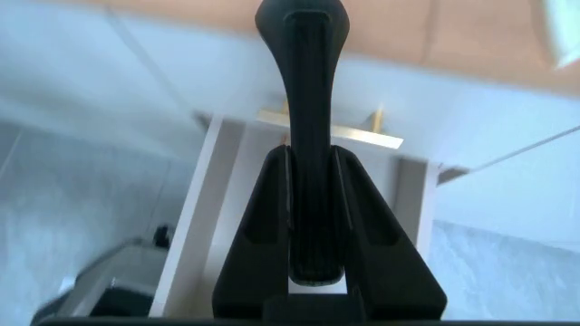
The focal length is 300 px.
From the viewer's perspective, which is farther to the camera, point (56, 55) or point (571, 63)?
point (56, 55)

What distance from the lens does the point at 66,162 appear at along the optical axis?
3.289ft

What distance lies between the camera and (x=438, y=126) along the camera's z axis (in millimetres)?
322

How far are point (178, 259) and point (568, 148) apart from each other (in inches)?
19.24

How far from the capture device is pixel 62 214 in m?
0.97

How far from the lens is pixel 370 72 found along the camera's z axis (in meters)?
0.25

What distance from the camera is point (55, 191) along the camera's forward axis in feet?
3.24

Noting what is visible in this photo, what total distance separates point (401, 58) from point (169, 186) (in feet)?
2.96

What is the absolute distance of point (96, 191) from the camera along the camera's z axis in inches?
38.57

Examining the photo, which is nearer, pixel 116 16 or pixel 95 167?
pixel 116 16

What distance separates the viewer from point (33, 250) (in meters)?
0.97

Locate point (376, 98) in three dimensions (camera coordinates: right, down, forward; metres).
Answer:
(0.087, -0.064, 0.290)

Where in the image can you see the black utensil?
(304, 91)

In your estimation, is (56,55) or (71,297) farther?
(71,297)

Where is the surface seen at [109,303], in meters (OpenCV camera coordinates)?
(-0.409, 0.324, 0.673)

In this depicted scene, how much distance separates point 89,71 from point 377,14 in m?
0.34

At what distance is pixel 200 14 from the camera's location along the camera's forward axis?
0.20 meters

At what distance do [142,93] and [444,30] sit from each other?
1.162 ft
